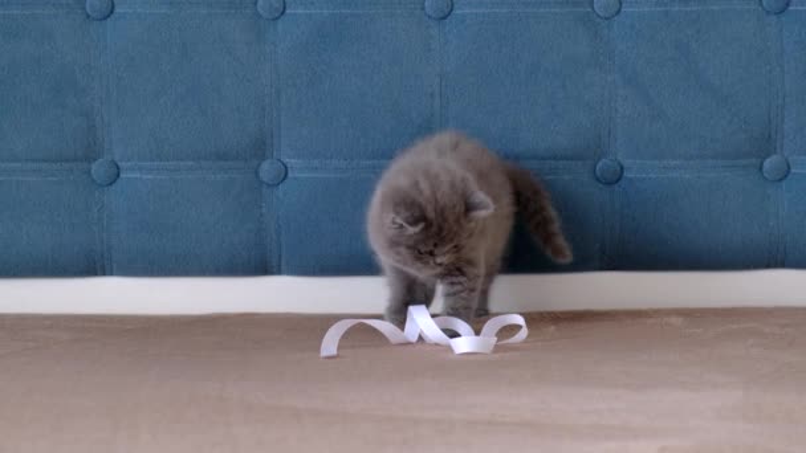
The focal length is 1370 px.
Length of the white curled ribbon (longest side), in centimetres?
about 17 centimetres
